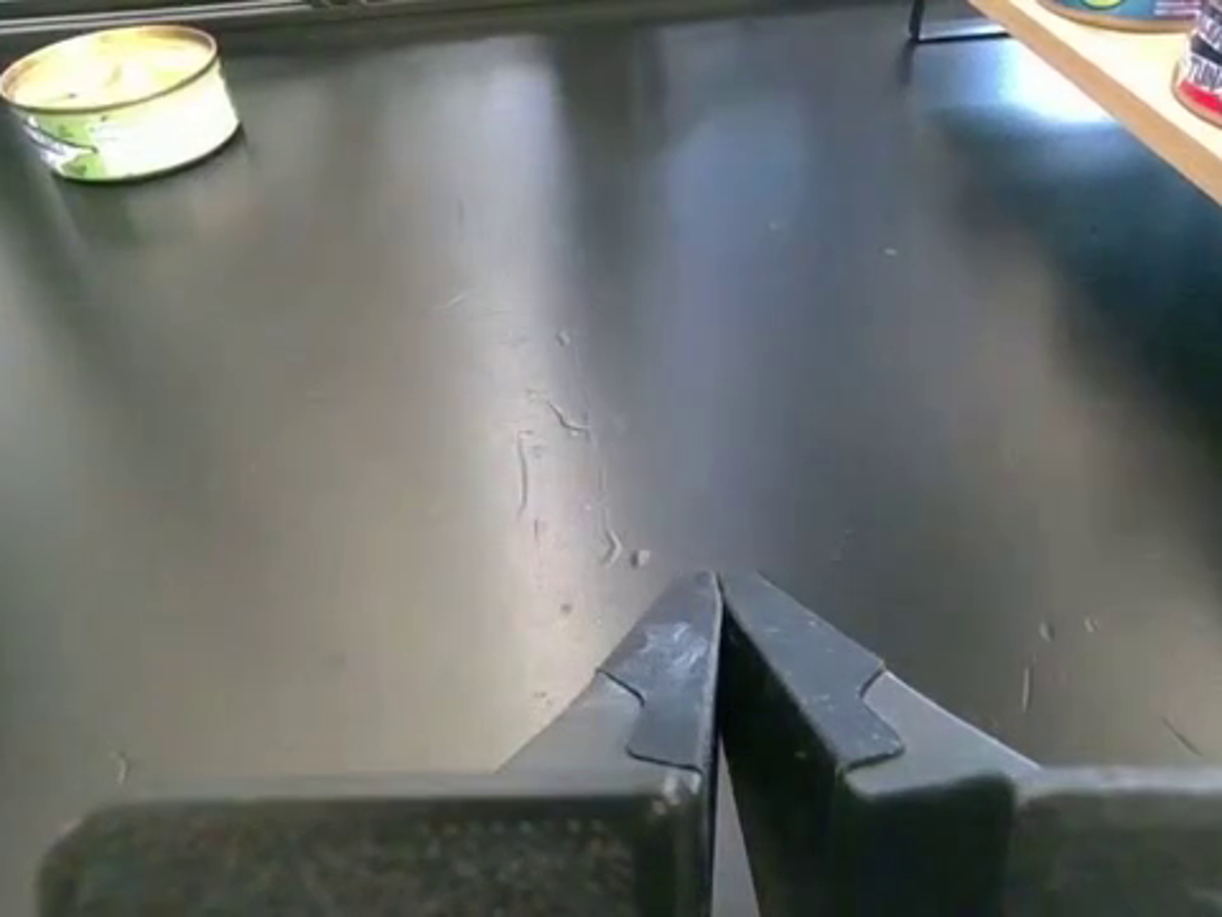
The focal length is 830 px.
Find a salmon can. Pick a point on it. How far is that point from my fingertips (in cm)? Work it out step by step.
Where the fingertips would meet: at (726, 605), depth ~ 10.9 cm
Salmon can: at (131, 138), depth ~ 32.9 cm
Forward = object depth - fingertip depth = 32.9 - 10.9 = 22.0 cm
Right of the fingertips ~ -21.7 cm
Down from the fingertips ~ -14.9 cm
Total distance = sqrt(forward**2 + right**2 + down**2) = sqrt(22.0**2 + (-21.7)**2 + (-14.9)**2) = 34.3 cm
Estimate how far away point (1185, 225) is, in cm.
30.4
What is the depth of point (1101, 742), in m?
0.170
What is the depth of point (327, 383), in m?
0.252
